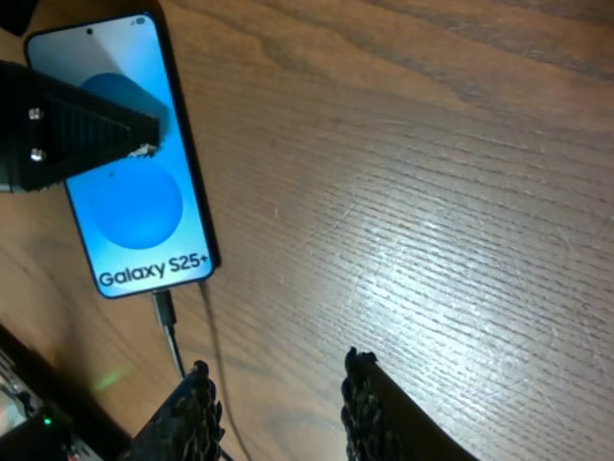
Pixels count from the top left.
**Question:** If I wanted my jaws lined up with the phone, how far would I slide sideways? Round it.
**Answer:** 3in left

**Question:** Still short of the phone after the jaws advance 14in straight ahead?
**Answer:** no

